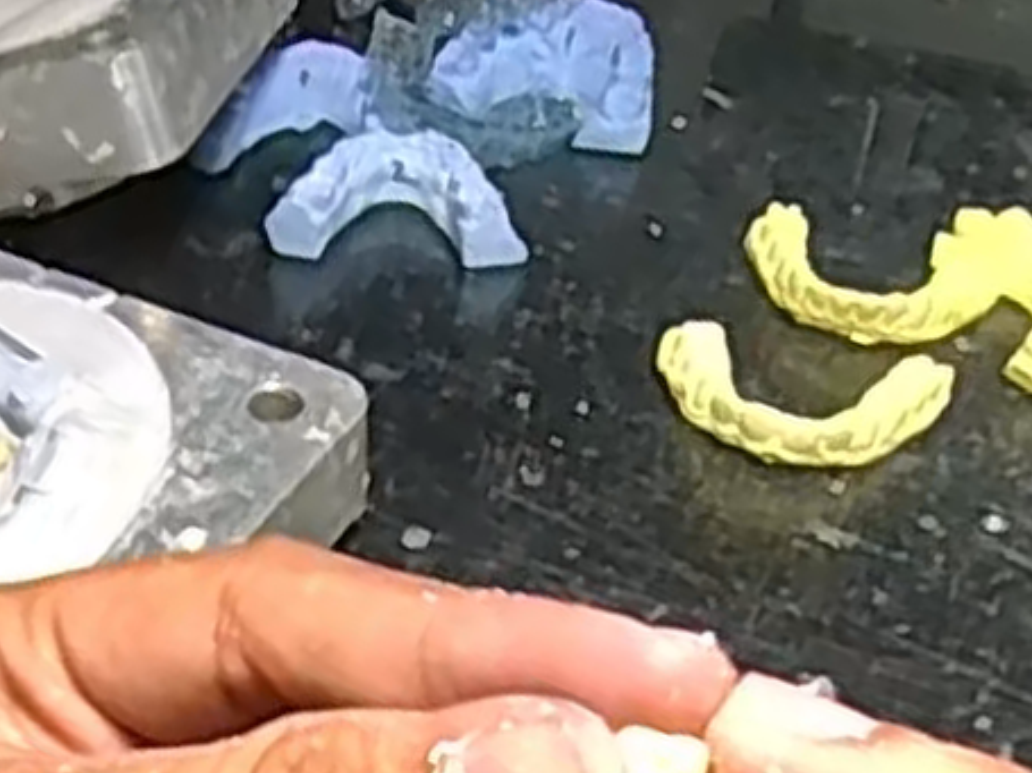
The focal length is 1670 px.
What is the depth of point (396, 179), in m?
0.405
